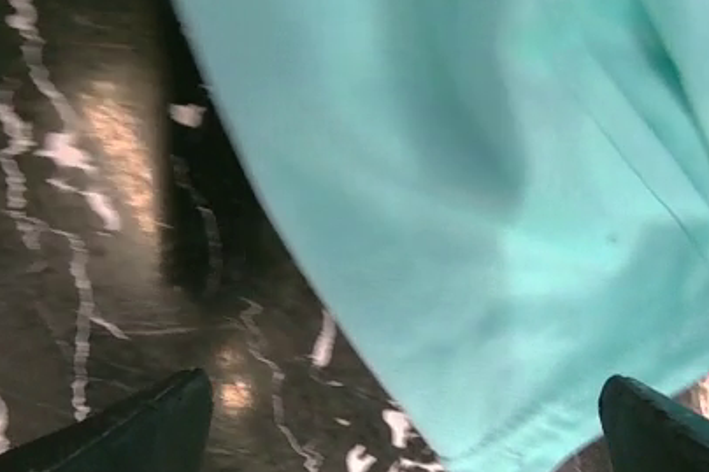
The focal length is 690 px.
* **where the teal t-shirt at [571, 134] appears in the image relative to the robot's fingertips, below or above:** Above
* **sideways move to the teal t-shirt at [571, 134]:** Right 1.7 inches
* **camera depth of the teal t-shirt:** 7.0 inches
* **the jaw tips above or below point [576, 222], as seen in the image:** Below
